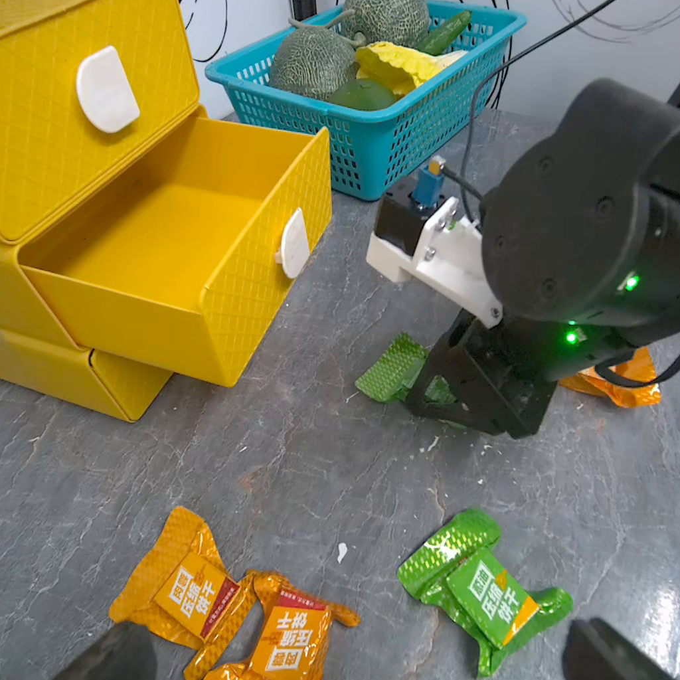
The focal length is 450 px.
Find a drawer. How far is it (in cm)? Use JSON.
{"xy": [159, 277], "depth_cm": 32.3}
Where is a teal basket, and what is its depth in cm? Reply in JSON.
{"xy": [380, 142], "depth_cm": 45.3}
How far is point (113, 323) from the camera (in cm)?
25.1
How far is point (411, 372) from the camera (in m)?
0.35
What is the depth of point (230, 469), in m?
0.32
